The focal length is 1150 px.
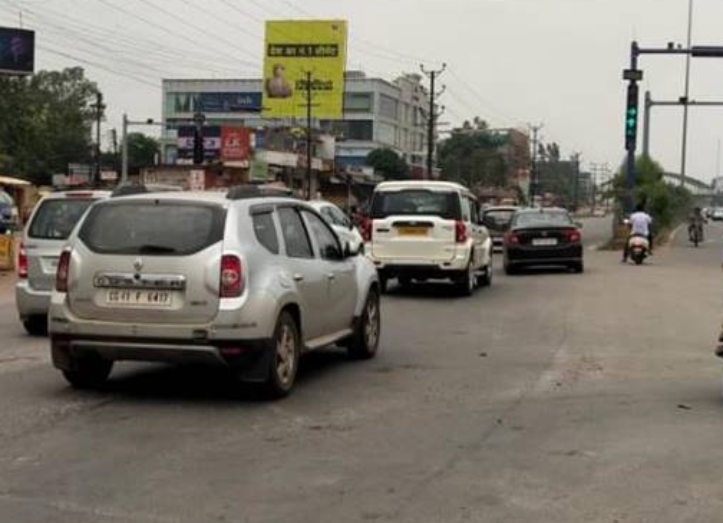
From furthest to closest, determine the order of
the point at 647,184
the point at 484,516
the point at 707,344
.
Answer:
the point at 647,184
the point at 707,344
the point at 484,516

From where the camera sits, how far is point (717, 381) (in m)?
10.5

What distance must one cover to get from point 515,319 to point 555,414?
24.1 ft

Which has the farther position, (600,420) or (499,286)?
(499,286)

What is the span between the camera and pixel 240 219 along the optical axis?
9109 millimetres

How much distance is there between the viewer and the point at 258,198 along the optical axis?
384 inches

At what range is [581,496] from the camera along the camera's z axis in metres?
6.39

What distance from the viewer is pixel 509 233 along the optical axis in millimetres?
26430

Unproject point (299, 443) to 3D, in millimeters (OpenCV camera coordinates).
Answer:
(-415, 1205, 7666)

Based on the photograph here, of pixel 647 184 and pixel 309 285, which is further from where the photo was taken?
pixel 647 184

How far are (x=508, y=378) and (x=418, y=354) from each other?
1.82m

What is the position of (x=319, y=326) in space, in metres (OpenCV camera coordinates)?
(-0.38, 0.58, 10.27)

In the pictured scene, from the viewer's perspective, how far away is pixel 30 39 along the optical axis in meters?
33.0

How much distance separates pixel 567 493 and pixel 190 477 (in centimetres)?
213

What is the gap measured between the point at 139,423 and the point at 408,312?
9.26 metres

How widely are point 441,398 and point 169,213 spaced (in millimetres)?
2665

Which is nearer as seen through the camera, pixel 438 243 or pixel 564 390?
pixel 564 390

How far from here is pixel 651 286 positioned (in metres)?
22.6

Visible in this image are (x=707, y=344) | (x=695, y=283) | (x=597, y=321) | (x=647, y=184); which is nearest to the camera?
(x=707, y=344)

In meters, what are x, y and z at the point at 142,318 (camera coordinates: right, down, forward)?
(-1.68, 0.44, 8.80)

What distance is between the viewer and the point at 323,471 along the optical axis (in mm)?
6839

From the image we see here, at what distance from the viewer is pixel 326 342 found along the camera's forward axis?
34.5 feet

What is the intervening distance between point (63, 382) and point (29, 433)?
2.07m
